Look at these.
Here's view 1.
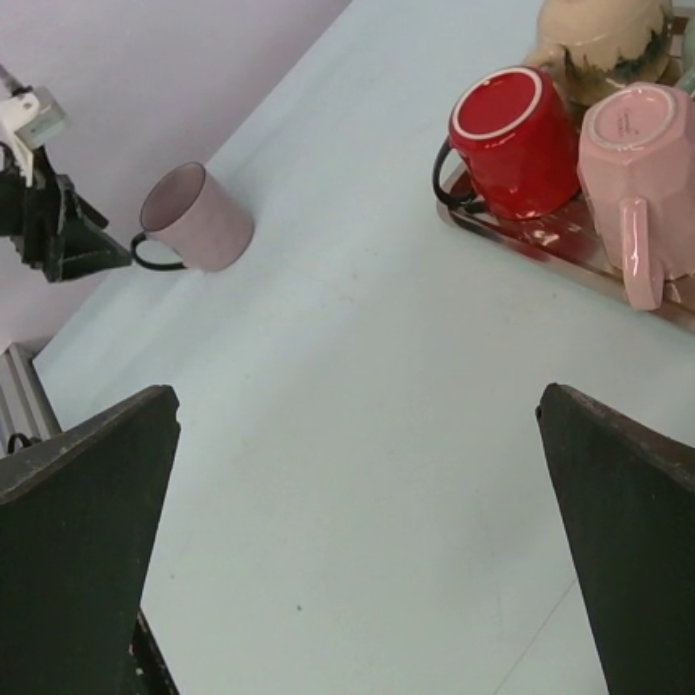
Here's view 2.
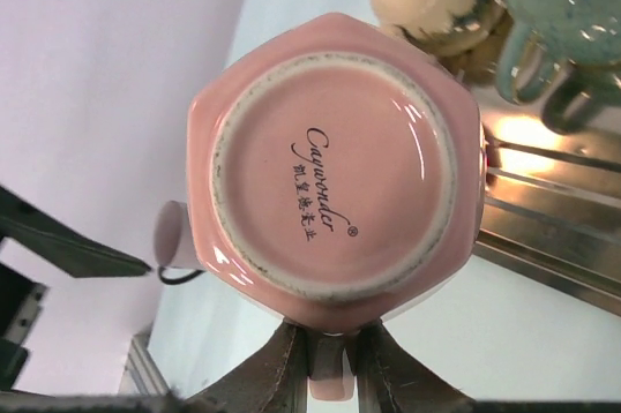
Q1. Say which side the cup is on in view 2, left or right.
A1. right

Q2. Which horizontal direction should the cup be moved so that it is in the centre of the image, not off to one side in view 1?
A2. right

